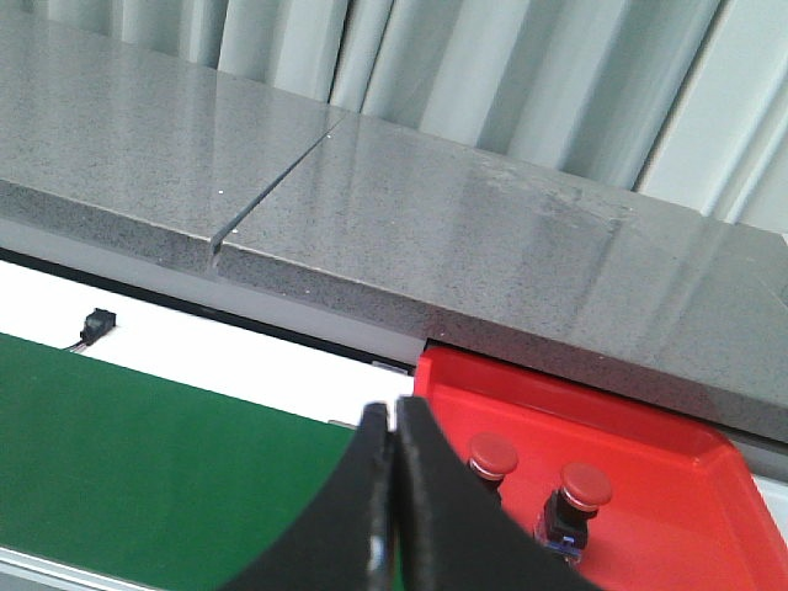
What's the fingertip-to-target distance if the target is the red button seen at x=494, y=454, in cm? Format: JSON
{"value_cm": 33.9}
